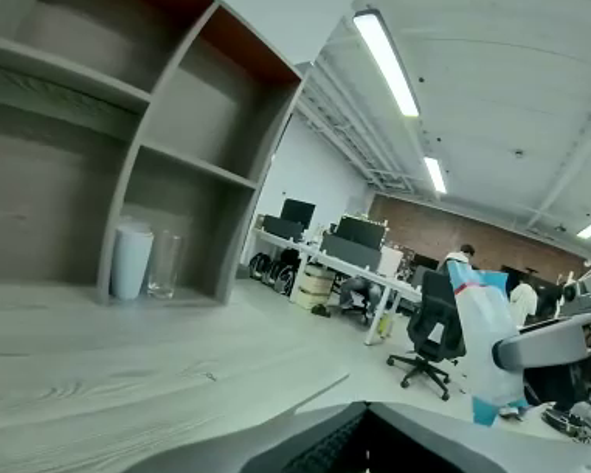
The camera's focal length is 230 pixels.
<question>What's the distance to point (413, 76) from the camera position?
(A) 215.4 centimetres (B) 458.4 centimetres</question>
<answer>A</answer>
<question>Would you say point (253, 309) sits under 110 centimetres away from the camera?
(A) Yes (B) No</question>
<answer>A</answer>
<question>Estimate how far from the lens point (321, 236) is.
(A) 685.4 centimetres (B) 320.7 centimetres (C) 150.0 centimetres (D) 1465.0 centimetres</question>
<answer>B</answer>
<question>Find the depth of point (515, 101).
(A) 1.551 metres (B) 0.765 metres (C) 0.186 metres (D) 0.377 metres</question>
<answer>A</answer>
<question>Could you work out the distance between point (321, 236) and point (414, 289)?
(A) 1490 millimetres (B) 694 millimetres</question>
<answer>A</answer>
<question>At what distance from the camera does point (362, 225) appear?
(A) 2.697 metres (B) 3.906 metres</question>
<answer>A</answer>
